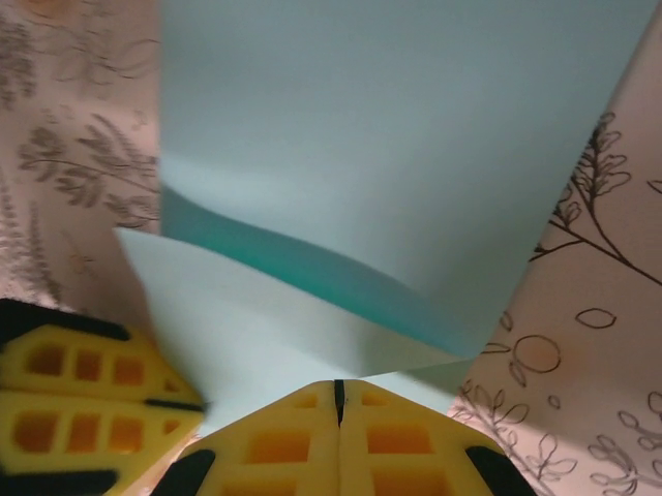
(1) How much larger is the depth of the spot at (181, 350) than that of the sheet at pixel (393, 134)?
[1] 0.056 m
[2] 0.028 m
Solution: 1
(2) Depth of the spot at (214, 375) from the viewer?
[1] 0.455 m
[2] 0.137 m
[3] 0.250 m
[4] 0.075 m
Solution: 2
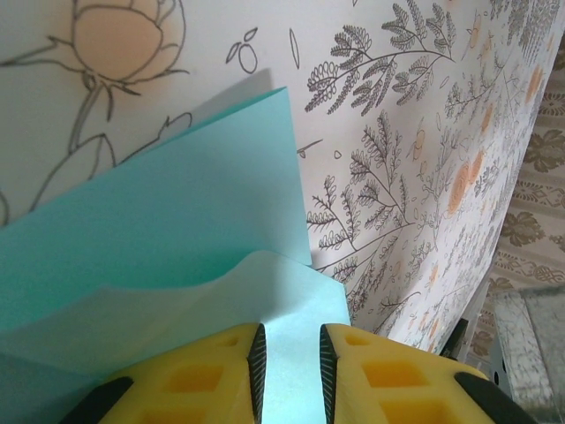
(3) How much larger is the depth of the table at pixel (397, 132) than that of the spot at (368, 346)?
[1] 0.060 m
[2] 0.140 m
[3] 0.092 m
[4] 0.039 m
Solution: 1
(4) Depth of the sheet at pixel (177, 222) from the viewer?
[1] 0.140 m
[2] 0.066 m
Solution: 2
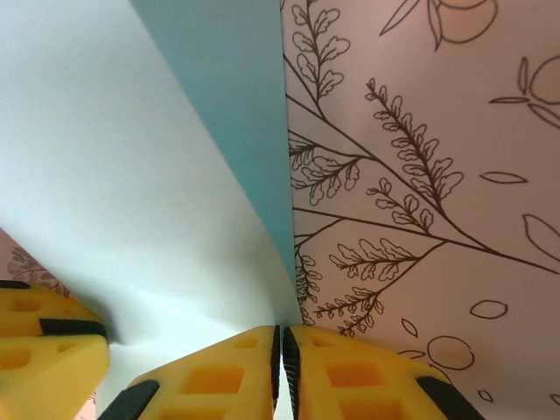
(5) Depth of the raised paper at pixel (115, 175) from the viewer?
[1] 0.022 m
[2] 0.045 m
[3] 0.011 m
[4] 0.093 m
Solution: 4
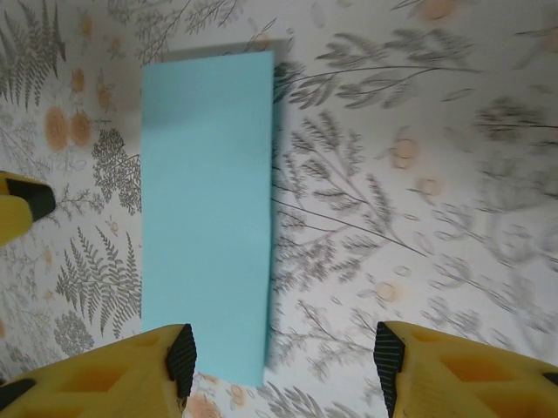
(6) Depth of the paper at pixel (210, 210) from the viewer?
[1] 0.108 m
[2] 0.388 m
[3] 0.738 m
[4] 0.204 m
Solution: 4
